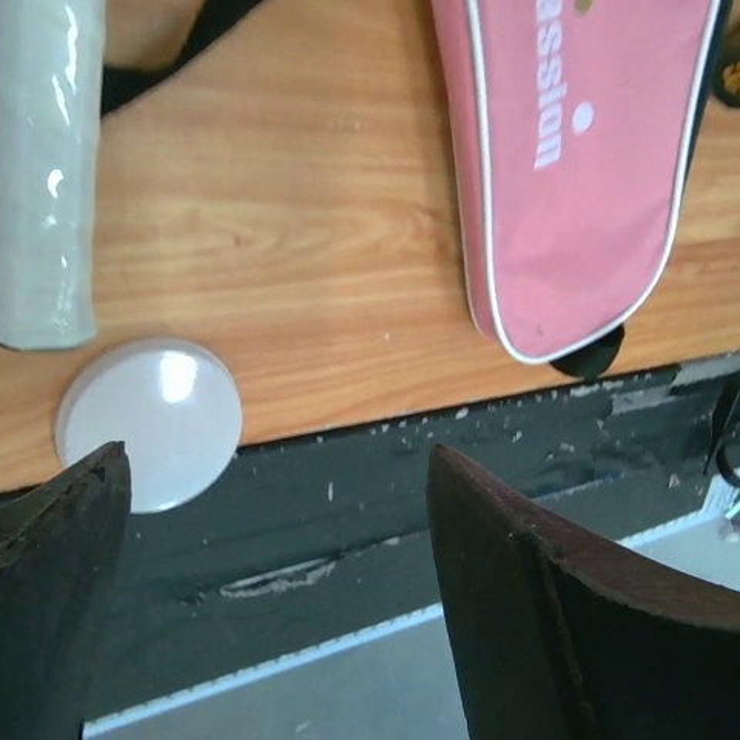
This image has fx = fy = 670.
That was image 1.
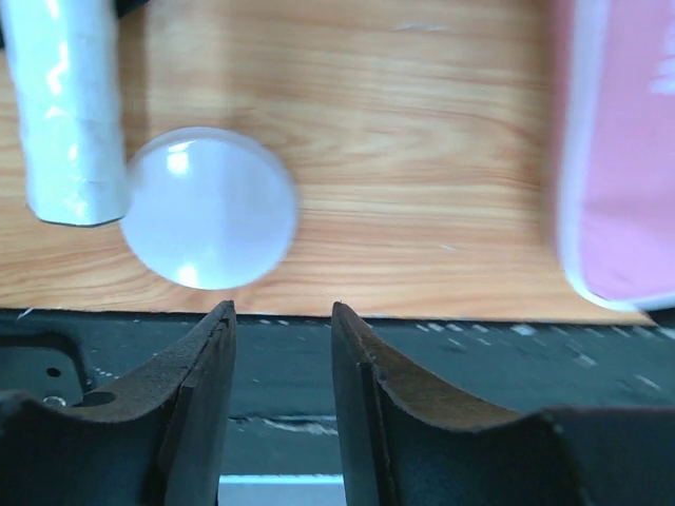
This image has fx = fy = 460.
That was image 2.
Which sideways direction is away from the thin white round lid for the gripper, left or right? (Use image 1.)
Right.
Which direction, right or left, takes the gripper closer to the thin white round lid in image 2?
Left.
